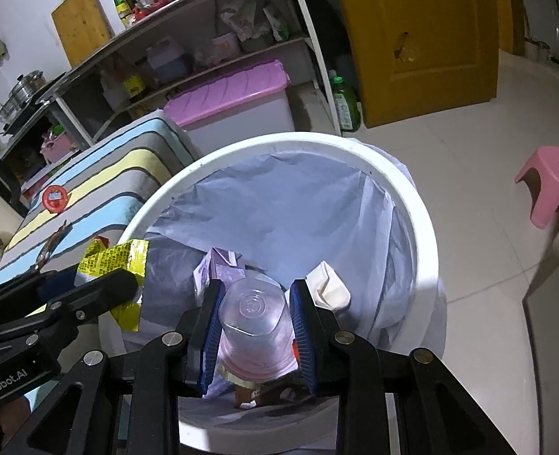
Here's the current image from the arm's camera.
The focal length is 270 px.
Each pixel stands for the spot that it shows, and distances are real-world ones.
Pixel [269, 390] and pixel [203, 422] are 0.067 m apart.
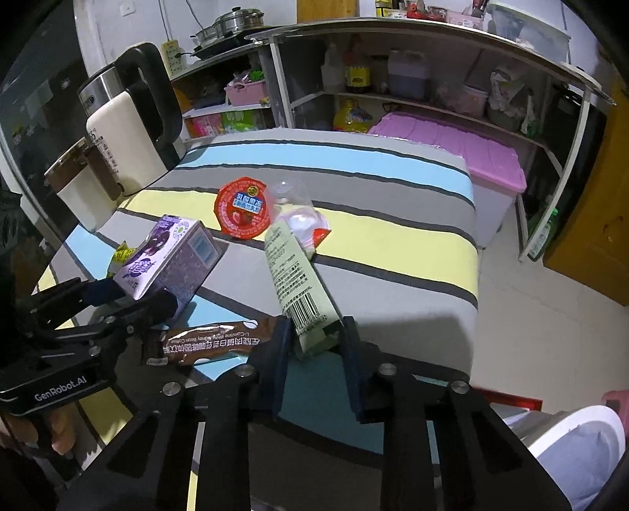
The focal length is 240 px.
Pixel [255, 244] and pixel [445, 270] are 0.137 m apart.
